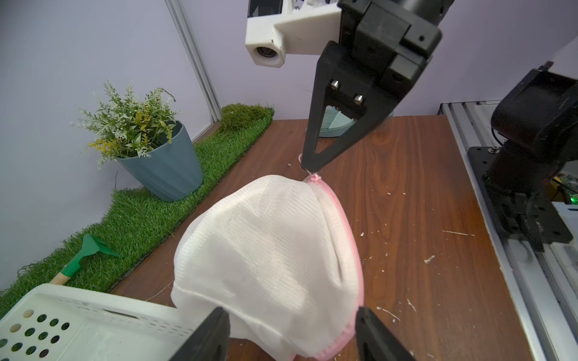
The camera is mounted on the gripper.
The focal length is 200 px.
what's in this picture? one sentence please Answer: a robot gripper is holding up a piece of white fabric with a pink edge over a brown wooden table, with a potted plant and some fake grass behind it.
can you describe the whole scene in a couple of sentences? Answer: a wrist camera looks over a brown wood-look table where a black robot gripper holds the pink edge of a white cloth item. on the left there's a strip of artificial grass with a potted plant and a small green garden tool, plus part of a white container with holes. metal rails and some black equipment are on the right, and the walls behind are pale.
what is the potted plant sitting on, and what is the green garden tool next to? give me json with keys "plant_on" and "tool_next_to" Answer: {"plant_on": "strip of artificial grass", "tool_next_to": "white container with holes"}
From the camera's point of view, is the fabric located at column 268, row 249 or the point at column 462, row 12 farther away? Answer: the point at column 462, row 12
